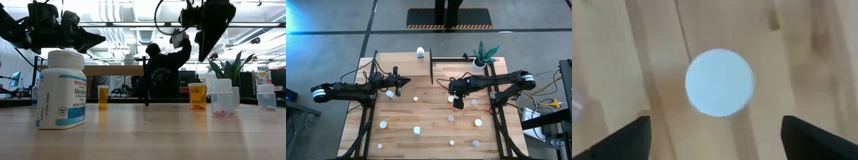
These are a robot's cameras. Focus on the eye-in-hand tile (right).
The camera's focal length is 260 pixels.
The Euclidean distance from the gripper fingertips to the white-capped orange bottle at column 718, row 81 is 6.3 centimetres.
